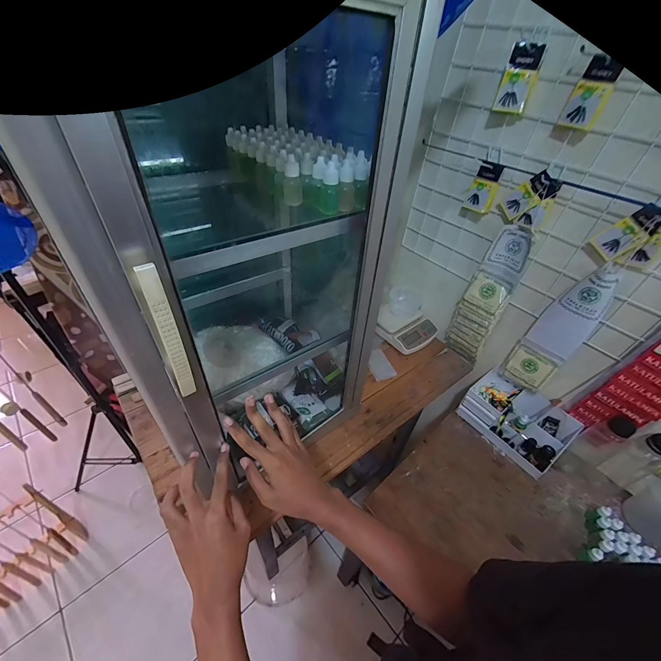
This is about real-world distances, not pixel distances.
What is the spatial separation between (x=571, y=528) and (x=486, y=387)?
0.32m

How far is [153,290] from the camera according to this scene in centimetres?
22.9

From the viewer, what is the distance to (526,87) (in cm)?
53.7

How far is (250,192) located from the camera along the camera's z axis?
0.46m

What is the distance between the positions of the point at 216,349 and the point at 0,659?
1.28 metres

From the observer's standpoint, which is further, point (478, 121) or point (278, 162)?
point (478, 121)

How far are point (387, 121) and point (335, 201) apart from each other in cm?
9.8

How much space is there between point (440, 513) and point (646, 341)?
0.52 meters

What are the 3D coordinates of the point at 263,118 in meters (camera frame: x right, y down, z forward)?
(-0.109, -0.343, 0.499)

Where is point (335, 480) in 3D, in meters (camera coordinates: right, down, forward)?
(0.017, 0.496, 1.021)

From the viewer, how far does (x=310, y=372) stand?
2.142 ft

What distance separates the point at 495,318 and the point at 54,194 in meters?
0.79

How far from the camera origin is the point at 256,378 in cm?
48.4

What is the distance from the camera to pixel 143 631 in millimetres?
1032

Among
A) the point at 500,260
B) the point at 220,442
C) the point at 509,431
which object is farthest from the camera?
the point at 509,431

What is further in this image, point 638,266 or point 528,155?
point 528,155

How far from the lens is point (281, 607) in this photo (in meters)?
1.05

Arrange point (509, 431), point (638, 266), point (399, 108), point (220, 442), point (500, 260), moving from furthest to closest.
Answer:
point (509, 431), point (500, 260), point (638, 266), point (220, 442), point (399, 108)

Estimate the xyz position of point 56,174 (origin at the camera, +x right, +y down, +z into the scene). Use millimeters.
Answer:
(-165, -93, 185)

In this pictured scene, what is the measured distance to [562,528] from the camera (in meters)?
0.64

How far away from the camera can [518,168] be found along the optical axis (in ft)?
1.98

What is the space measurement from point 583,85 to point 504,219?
0.23 m

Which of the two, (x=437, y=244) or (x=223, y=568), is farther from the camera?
(x=437, y=244)
